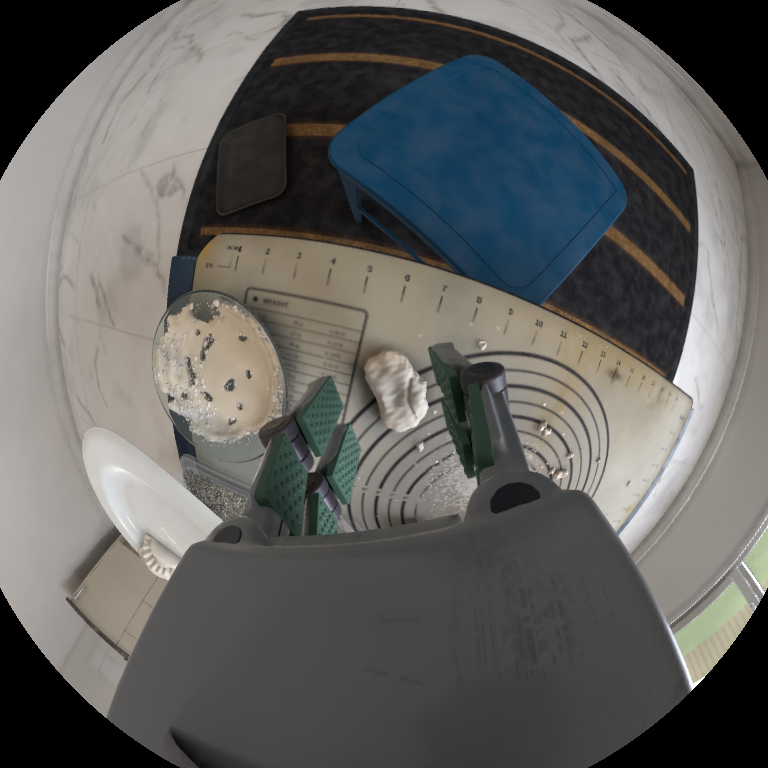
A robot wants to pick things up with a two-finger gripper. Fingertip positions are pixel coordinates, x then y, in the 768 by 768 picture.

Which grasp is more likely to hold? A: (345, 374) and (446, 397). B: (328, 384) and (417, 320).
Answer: A

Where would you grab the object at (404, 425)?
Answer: [[361, 399], [439, 374]]

